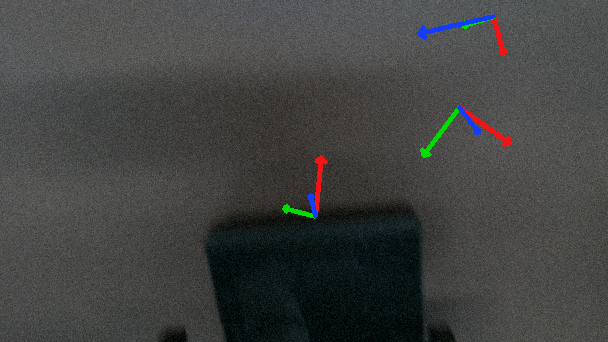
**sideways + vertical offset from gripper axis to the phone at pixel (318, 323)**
You'd go 4 mm right and 14 mm up.

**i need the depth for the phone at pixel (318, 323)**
I'd estimate 144 mm.

